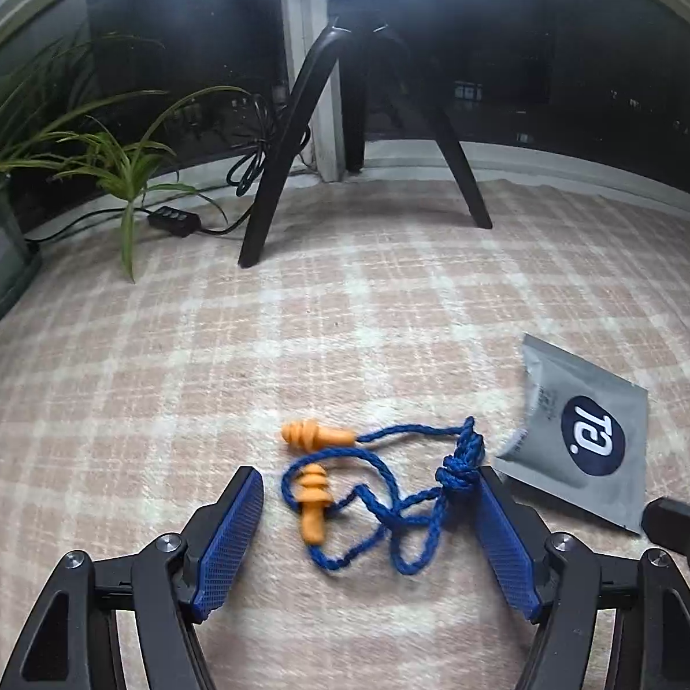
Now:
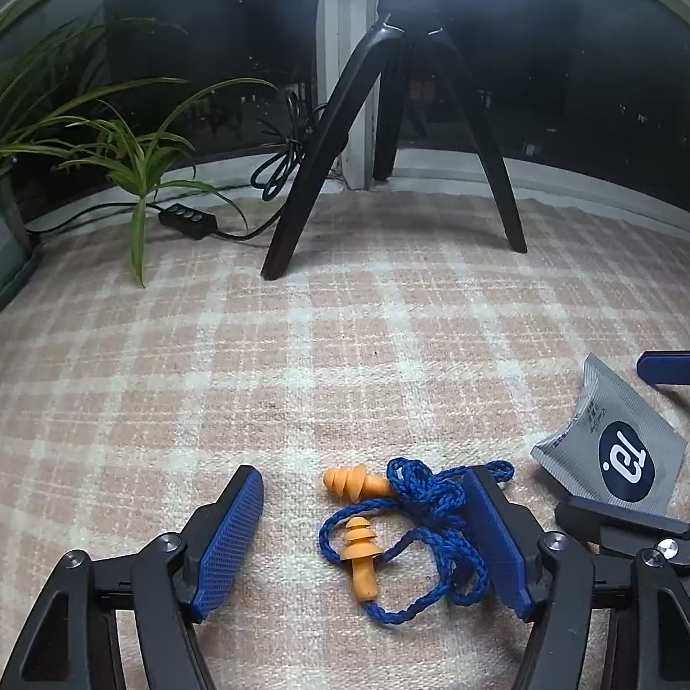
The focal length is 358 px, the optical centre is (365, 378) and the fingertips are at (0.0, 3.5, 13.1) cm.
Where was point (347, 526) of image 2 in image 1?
[302, 473]
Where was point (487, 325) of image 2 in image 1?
[445, 294]
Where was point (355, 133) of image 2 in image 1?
[325, 130]
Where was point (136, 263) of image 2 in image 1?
[126, 261]
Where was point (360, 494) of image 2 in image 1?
[314, 443]
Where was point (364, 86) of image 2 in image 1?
[318, 85]
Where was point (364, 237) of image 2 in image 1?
[333, 224]
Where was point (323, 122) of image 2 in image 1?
[283, 121]
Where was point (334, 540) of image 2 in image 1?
[292, 488]
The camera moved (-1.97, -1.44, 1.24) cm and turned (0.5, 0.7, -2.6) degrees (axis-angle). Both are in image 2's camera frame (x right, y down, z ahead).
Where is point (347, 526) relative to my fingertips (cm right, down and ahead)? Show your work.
Match in image 1: (302, 473)
Lens distortion: small
Without the rotation = (302, 473) rotated by (-0.5, -0.7, 2.6) degrees = (293, 474)
Parallax in x = 293 - 347 = -54 px
Pixels from centre = 293 - 365 = -72 px
Depth = (focal length * move right - pixels from centre * move ahead) / parallax = (358 * (-1.97) - (-72) * 1.24) / (-54) = (-705.26 - (-89.28)) / (-54) = -615.98 / (-54) = 11.4 cm
Right of the camera: about -0.6 cm
Down from the camera: about 5.0 cm
Offset = (right, down, depth) - fingertips = (-0.6, 5.0, 11.4) - (0.0, 3.5, 13.1) = (-0.6, 1.5, -1.7) cm
Between the fingers? maybe
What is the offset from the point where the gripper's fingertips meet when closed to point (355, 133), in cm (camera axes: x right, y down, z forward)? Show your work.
Match in image 1: (325, 130)
Lens distortion: too large to triangulate
Depth: about 23.9 cm
Right of the camera: about -0.8 cm
Down from the camera: about -19.8 cm
Offset = (right, down, depth) - fingertips = (-0.8, -19.8, 23.9) - (0.0, 3.5, 13.1) = (-0.8, -23.3, 10.8) cm
Between the fingers? no
